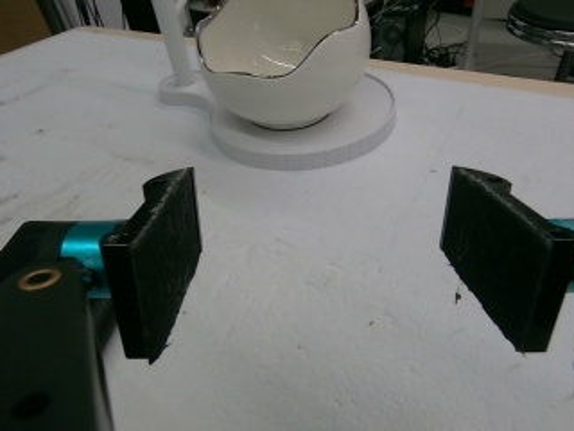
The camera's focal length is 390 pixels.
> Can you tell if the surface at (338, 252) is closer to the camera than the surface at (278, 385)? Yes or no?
No.
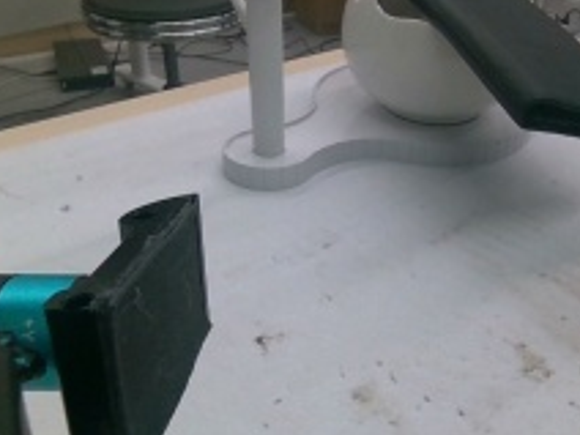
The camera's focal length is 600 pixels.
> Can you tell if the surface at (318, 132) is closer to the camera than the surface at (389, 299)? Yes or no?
No.
